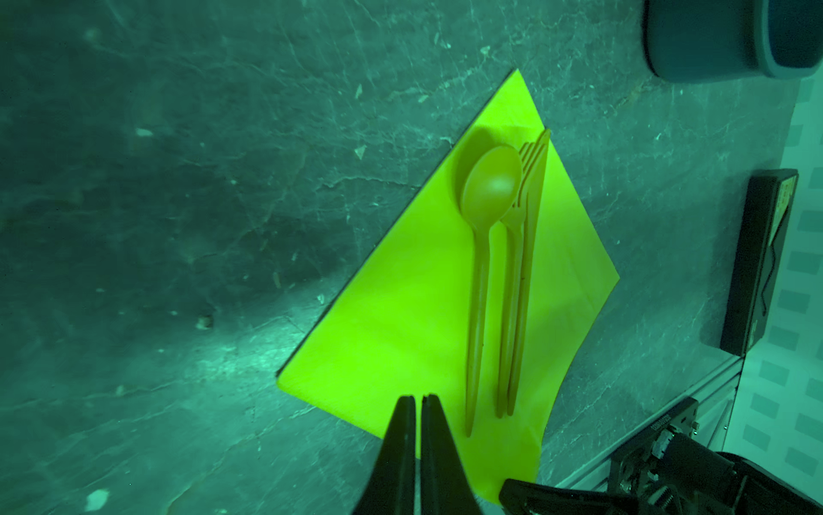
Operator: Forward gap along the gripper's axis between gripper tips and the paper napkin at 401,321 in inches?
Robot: around 2.6 inches
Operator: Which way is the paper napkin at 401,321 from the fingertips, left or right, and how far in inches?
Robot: left: 0.3 inches
